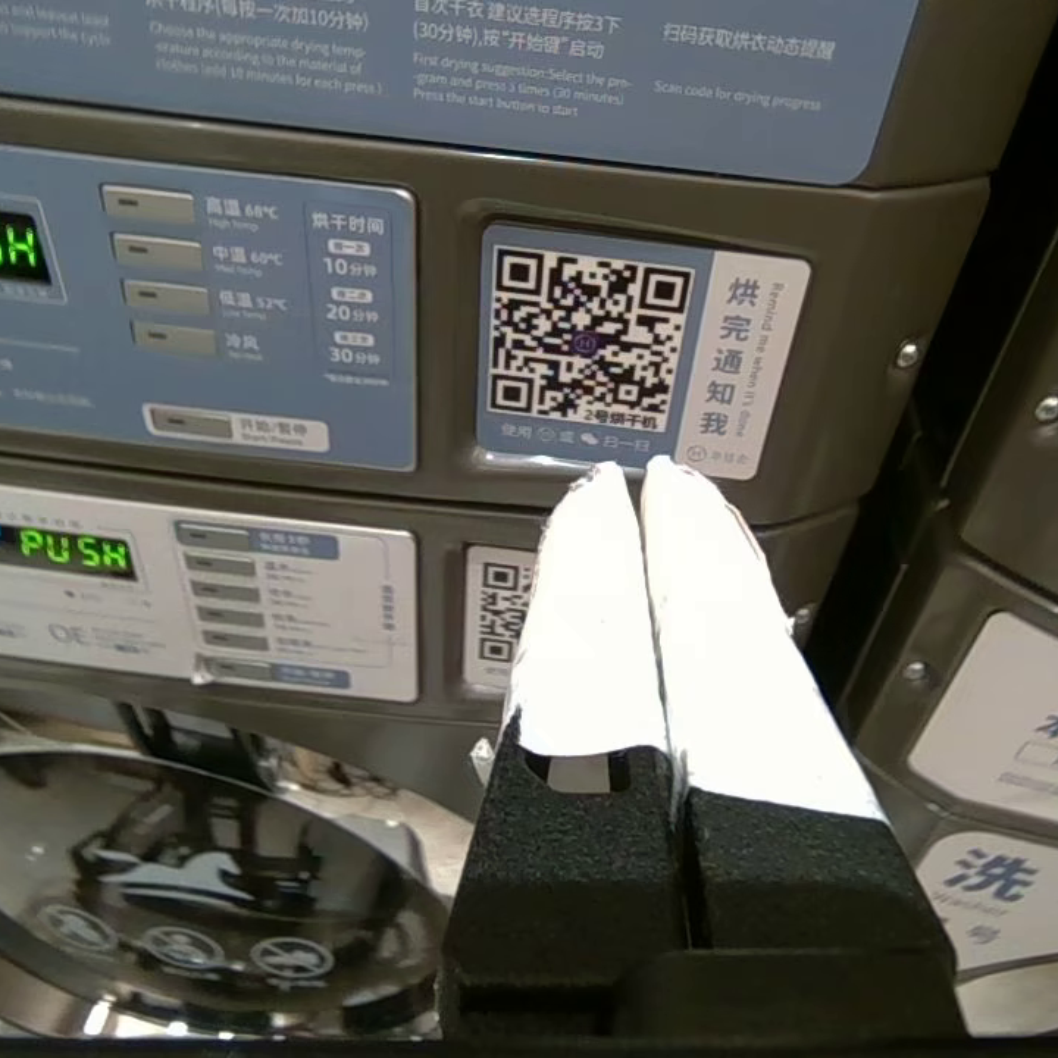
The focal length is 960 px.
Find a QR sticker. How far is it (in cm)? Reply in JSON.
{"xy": [589, 310], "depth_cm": 30.1}
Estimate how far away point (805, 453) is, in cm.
33.9
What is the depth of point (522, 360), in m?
0.31
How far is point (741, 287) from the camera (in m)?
0.29
